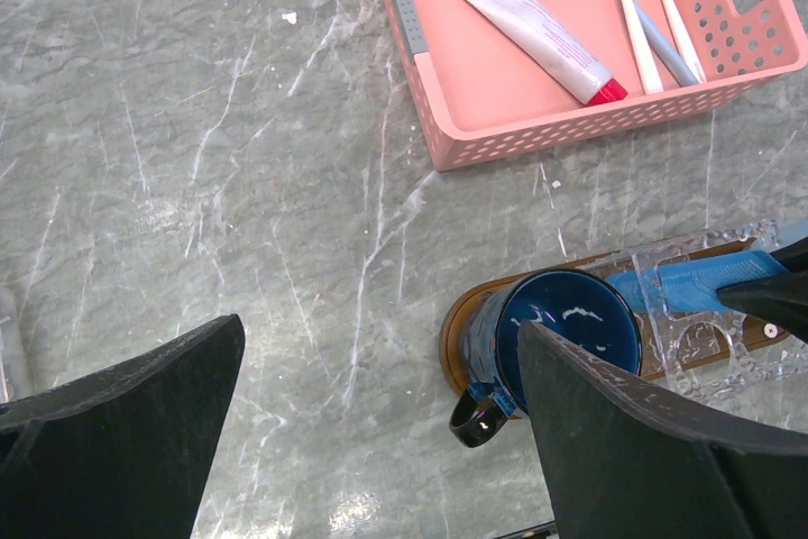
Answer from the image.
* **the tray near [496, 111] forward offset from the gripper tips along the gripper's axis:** 281 mm
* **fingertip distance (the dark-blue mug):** 188 mm
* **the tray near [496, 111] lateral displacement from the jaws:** 86 mm to the right
